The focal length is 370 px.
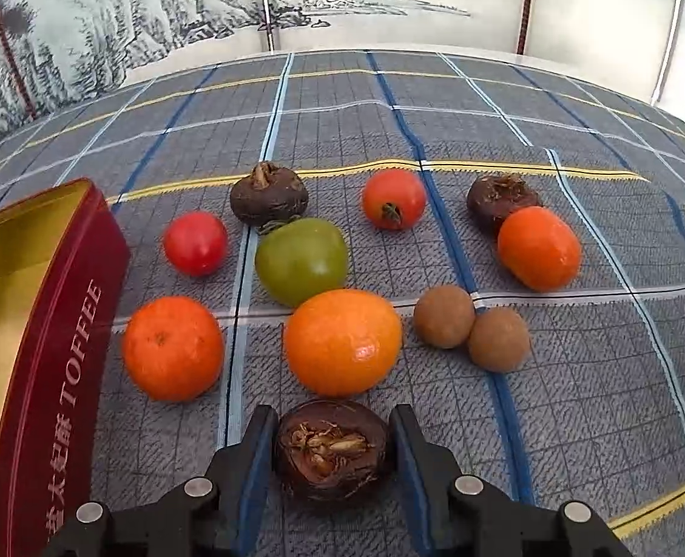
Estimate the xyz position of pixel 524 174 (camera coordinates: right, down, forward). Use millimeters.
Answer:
(126, -76, 233)

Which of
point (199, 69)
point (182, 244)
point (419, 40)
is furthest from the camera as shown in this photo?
point (419, 40)

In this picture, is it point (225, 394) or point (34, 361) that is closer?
point (34, 361)

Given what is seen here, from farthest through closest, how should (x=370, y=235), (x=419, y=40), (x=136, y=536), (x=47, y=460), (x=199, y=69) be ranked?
1. (x=419, y=40)
2. (x=199, y=69)
3. (x=370, y=235)
4. (x=47, y=460)
5. (x=136, y=536)

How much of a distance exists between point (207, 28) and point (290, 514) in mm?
718

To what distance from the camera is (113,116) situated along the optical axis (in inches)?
14.44

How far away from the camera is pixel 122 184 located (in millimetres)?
243

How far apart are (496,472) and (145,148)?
0.34m

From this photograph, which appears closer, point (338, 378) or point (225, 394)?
point (338, 378)

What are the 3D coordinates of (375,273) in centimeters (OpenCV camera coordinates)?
(1.5, -0.2, 17.1)

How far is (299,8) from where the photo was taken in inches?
21.36

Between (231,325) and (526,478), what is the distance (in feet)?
0.43

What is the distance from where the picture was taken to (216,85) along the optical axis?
38.2cm

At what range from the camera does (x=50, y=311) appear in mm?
108

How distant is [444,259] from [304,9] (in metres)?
0.61

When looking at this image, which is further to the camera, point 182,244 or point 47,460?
point 182,244

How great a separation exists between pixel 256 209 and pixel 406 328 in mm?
93

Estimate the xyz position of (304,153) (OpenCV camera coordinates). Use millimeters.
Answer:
(-25, -86, 248)

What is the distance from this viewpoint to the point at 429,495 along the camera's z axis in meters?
0.07

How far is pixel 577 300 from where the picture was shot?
0.522ft

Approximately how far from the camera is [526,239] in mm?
147

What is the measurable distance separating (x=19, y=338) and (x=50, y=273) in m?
0.09

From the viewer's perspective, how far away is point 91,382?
128 mm
